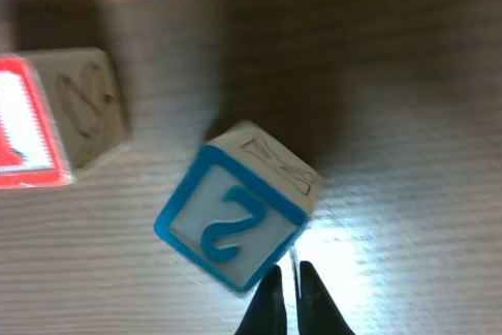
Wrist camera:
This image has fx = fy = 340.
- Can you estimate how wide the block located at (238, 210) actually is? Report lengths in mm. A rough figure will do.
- Somewhere near 28 mm.
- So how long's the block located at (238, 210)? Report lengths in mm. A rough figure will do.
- It's 41 mm long.
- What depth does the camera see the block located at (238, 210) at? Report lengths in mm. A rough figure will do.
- 75 mm or so.
